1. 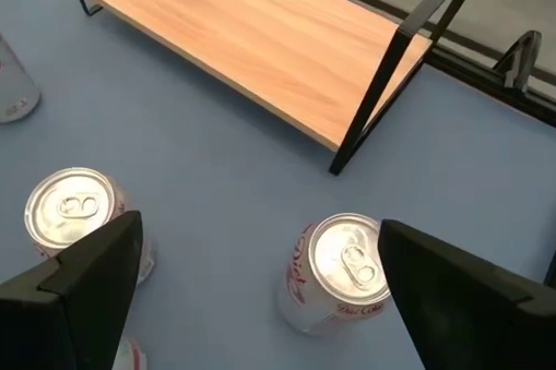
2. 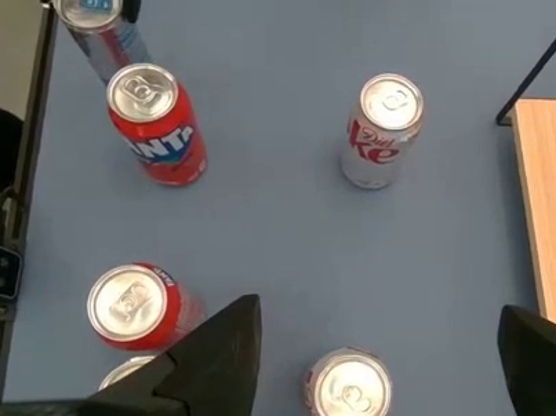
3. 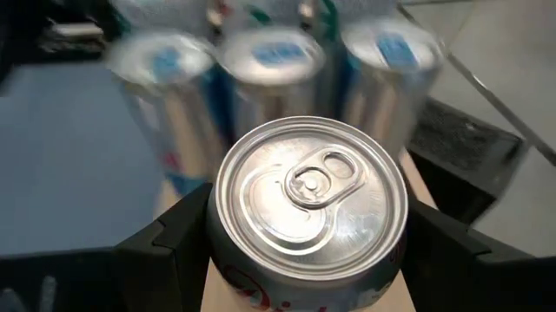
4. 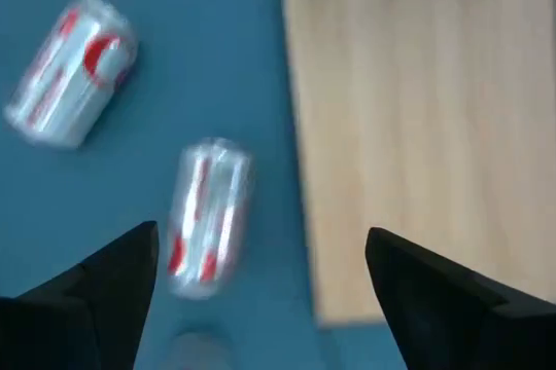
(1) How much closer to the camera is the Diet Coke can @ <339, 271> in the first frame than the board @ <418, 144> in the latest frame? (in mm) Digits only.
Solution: 55
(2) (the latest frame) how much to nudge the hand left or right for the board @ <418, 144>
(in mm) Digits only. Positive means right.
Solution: +133
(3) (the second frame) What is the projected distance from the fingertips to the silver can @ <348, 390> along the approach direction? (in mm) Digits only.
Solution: 173
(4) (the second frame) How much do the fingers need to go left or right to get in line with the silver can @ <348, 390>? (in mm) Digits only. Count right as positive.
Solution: -9
